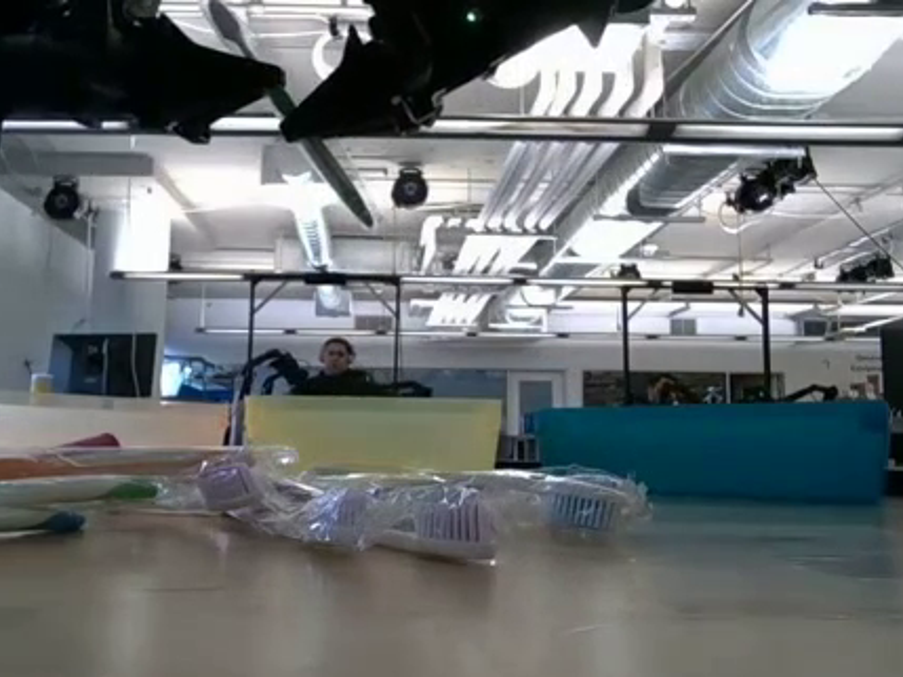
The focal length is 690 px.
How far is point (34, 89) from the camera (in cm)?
44.8
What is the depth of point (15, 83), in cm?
44.7
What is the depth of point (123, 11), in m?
0.433
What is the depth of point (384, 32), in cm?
36.4
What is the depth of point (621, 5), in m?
0.456
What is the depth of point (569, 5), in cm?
42.4
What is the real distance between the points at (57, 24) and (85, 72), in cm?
9.9
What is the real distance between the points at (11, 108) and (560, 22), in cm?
36.4
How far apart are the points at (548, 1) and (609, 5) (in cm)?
3.6
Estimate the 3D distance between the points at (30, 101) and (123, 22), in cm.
8.4
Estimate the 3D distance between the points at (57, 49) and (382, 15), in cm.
22.1
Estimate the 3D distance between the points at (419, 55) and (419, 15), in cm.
2.1
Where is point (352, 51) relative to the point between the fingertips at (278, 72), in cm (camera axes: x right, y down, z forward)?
4.9, -0.2, -2.5
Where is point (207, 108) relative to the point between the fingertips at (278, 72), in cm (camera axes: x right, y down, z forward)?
-5.1, 1.8, 1.4
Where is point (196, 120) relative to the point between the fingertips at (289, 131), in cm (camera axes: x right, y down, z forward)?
-6.5, -1.1, 1.1
